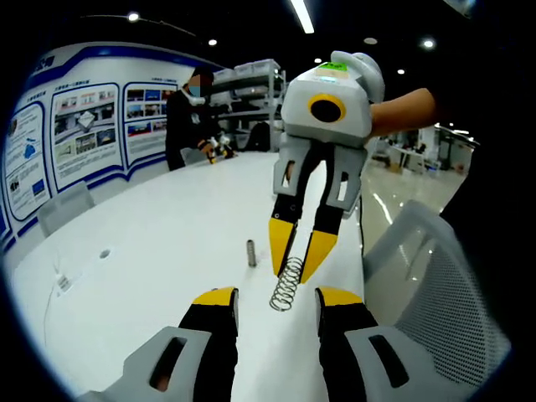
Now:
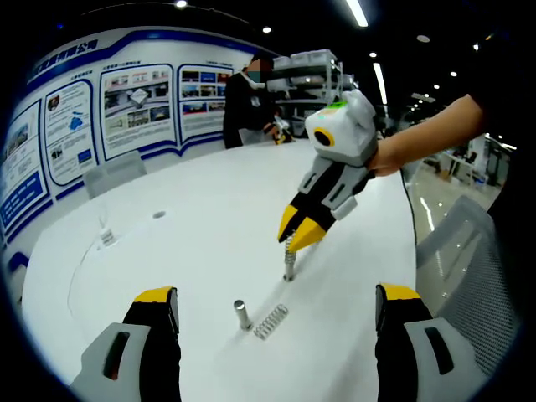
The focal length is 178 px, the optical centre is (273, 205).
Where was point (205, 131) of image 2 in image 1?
[150, 152]
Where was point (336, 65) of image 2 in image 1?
[279, 74]
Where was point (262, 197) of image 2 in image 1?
[198, 225]
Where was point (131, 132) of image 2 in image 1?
[80, 159]
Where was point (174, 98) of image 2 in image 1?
[120, 119]
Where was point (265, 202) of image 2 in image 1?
[201, 230]
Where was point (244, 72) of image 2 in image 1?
[185, 88]
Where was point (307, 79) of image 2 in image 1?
[252, 90]
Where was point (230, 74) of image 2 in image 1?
[174, 90]
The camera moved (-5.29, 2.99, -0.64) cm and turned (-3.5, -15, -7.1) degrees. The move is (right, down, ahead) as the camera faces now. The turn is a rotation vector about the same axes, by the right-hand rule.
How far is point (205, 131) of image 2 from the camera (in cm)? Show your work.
Match in image 1: (150, 152)
Lens distortion: too large to triangulate
Depth ≈ 218.9 cm
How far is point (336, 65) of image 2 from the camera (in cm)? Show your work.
Match in image 1: (279, 74)
Lens distortion: too large to triangulate
Depth ≈ 179.7 cm
